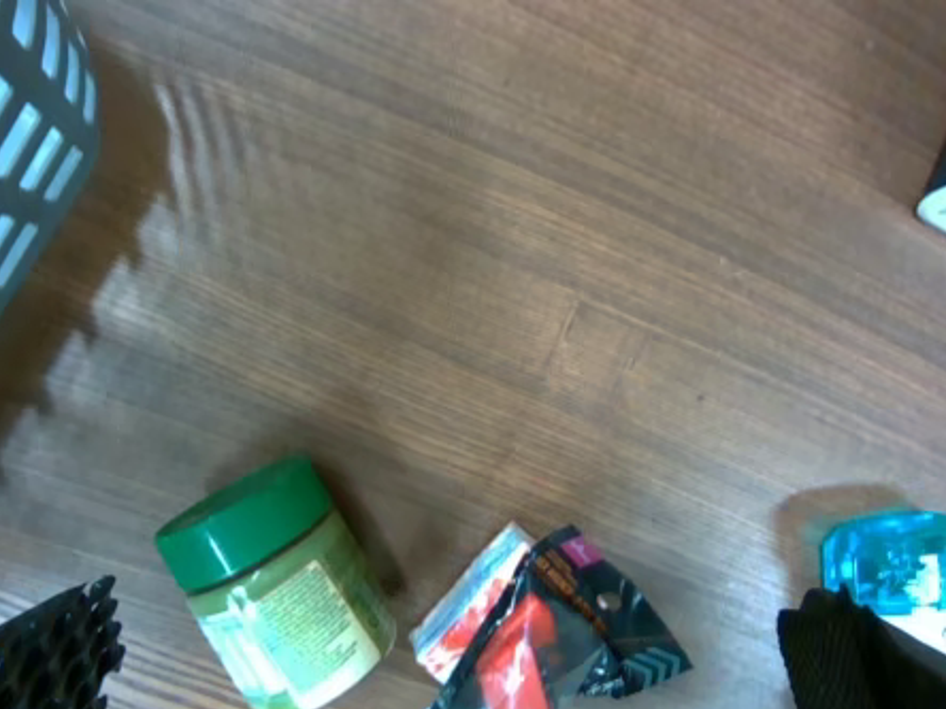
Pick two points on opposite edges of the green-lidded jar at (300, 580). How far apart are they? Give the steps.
Actual span ≈ 6.3 cm
Edges: (205, 635), (356, 549)
Apparent span = √((356 - 205)² + (635 - 549)²) = 174 px
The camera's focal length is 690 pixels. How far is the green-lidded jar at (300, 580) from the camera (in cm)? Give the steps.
Distance = focal length · actual span / apparent span = 690 · 6.3 / 174 = 25.0 cm
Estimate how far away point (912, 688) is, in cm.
7.0
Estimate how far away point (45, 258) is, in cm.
28.7
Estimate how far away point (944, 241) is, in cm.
35.3
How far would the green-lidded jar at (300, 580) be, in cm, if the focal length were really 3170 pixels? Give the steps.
Distance = focal length · actual span / apparent span = 3170 · 6.3 / 174 = 114.8 cm
